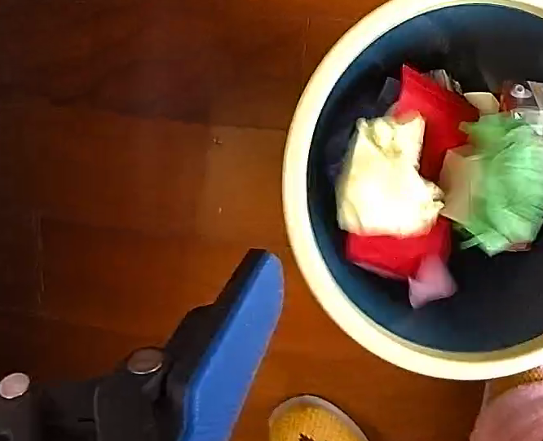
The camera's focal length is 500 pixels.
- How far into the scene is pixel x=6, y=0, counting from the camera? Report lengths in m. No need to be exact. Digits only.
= 0.47
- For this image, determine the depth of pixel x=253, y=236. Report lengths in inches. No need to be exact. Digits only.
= 20
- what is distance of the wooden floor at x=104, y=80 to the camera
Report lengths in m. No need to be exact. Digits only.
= 0.48
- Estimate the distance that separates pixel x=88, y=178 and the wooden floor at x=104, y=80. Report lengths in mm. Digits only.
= 100
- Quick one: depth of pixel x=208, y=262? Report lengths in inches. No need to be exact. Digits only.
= 20
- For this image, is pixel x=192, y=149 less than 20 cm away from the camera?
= No
